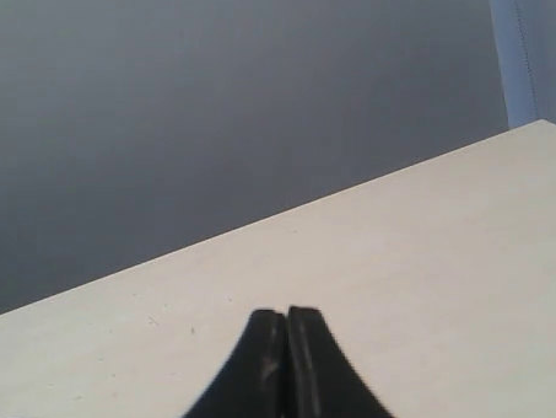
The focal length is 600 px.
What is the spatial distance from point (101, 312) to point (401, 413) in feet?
1.16

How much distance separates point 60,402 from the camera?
1.669 feet

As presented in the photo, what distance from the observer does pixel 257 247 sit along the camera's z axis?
642mm

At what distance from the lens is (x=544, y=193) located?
561 mm

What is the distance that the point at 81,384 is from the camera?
522mm

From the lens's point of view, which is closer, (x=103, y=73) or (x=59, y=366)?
(x=59, y=366)

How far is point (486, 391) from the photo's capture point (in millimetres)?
378

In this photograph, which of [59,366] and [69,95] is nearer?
[59,366]

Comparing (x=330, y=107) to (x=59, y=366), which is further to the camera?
(x=330, y=107)

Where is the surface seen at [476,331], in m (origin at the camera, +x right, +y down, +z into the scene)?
(0.140, 0.086, 0.429)

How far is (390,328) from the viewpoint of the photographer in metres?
0.46

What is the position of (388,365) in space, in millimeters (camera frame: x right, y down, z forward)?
(77, 109, 426)

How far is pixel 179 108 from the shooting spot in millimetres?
866

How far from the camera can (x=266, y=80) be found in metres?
0.87

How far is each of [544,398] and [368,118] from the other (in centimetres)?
61.5

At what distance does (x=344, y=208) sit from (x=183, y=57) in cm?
34.3

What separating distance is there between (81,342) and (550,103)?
792mm

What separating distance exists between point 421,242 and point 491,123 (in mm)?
490

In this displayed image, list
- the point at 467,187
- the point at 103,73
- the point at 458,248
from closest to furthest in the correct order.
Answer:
the point at 458,248 → the point at 467,187 → the point at 103,73

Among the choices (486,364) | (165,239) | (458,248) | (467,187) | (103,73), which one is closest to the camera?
(486,364)

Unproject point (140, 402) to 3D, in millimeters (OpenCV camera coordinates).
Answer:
(-105, 148, 475)

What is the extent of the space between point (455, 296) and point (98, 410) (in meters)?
0.29

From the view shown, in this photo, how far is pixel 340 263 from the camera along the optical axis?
56.5 centimetres
